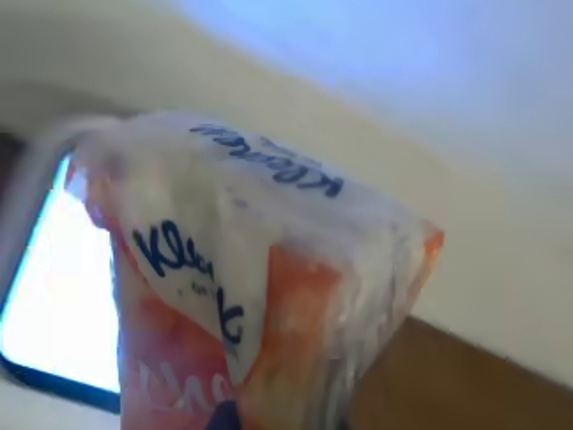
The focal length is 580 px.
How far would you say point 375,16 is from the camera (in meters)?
0.19

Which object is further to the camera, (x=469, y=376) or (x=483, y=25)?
(x=469, y=376)

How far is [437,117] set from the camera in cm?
21.7

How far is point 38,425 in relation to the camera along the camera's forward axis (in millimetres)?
179

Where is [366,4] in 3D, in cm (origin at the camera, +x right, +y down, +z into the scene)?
(2.6, -6.9, 19.0)

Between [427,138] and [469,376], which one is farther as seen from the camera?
[469,376]

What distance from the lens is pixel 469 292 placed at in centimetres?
29.5

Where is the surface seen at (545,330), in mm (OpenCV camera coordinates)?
(137, 61, 305)

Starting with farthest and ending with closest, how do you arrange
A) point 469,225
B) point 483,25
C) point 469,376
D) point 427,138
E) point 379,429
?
1. point 469,376
2. point 379,429
3. point 469,225
4. point 427,138
5. point 483,25

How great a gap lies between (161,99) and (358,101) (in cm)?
8.3

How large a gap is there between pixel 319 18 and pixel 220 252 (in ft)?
0.46

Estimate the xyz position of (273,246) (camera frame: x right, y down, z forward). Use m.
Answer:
(-0.002, 0.004, 0.074)

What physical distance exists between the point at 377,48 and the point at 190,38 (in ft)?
0.23

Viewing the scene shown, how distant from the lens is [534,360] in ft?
1.08

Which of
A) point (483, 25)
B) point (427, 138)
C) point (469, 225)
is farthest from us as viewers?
point (469, 225)

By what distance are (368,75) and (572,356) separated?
213mm

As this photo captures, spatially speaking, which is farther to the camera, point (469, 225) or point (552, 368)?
point (552, 368)

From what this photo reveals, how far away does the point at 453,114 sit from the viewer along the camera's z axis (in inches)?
8.46

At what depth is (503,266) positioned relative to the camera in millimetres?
273

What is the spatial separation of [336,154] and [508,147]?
6.7 cm

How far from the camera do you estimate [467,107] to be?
211mm

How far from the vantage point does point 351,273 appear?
2.80 inches
